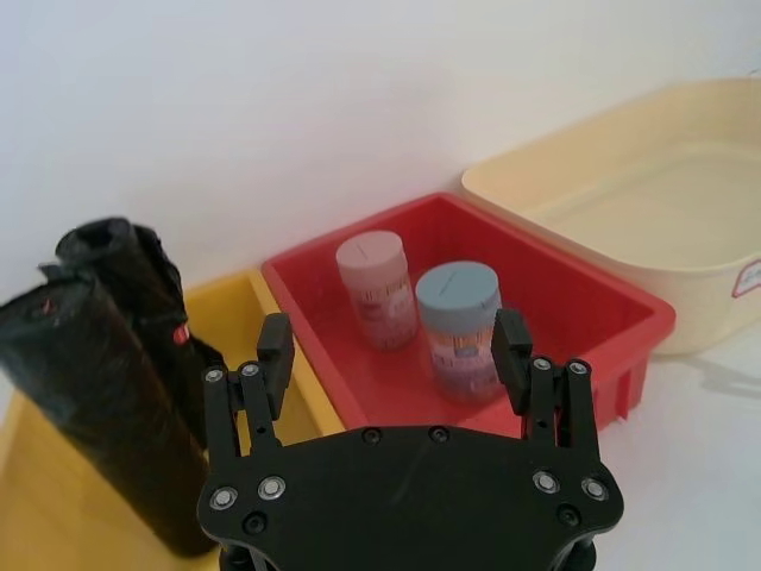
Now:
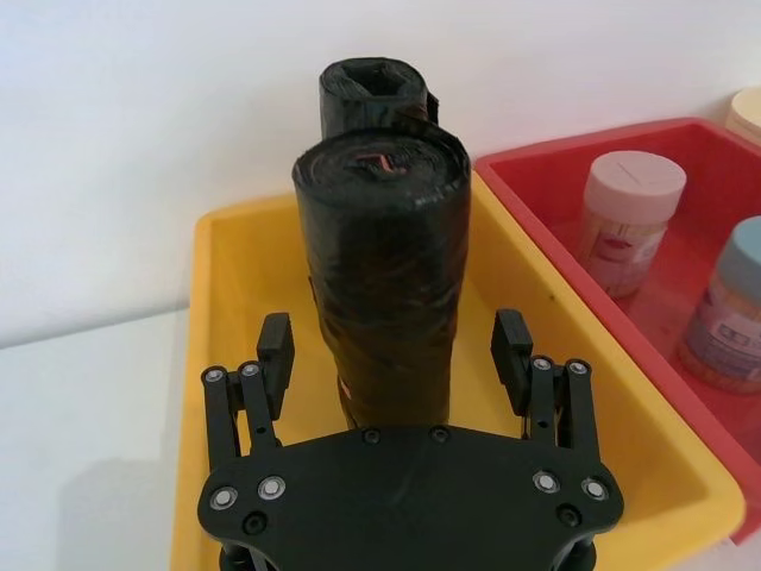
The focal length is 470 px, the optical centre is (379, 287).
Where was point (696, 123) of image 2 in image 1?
[439, 196]
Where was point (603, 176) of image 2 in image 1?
[343, 259]
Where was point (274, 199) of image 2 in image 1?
hidden
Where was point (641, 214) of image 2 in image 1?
[376, 281]
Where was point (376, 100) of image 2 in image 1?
[86, 255]
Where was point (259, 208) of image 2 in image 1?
hidden
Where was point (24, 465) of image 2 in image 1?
out of view
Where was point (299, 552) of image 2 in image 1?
on the gripper
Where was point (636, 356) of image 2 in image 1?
[333, 396]
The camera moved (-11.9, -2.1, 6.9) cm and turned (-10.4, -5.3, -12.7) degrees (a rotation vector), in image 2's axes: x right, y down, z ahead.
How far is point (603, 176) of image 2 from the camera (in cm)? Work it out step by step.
Match in image 1: (343, 259)
Lens distortion: small
With the camera's turn undone = (343, 259) rotated by (10.4, 5.3, 12.7) degrees = (403, 170)
Disparity in x = 403 - 603 = -200 px
Pixels from centre = 403 - 379 = 24 px
Depth = (focal length · move right - pixels from centre · move ahead) / disparity = (470 · (-11.9) - 24 · 6.9) / (-200) = (-5593 - 165.6) / (-200) = -5758.6 / (-200) = 28.8 cm
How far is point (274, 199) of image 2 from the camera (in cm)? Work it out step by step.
Match in image 1: hidden, so can't triangulate
Estimated depth ≈ 30.5 cm
